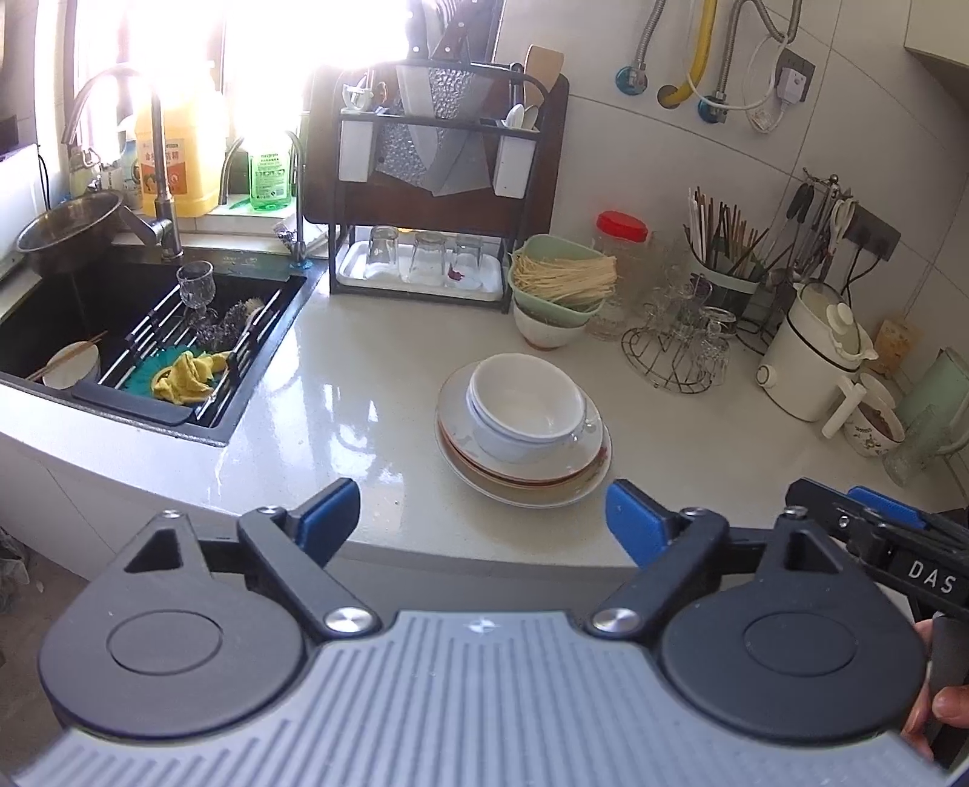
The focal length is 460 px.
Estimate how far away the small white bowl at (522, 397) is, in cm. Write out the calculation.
Actual span: about 12.2 cm
Opposite edges: (471, 379), (584, 417)
Span in pixels = sqrt((584 - 471)^2 + (417 - 379)^2) = 119 px
Depth = focal length * actual span / span in pixels = 460 * 12.2 / 119 = 47.2 cm
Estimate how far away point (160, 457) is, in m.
0.410
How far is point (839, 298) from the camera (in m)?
0.637
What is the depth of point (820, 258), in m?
0.687
